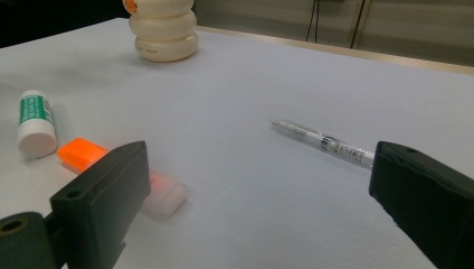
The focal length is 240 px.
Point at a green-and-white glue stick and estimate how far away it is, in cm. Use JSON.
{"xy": [35, 121], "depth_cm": 21.4}
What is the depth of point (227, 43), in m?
0.440
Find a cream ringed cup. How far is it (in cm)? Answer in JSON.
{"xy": [163, 29], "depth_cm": 34.4}
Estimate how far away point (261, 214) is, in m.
0.163
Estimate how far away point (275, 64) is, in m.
0.361
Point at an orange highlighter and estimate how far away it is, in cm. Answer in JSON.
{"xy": [83, 155], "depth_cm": 19.1}
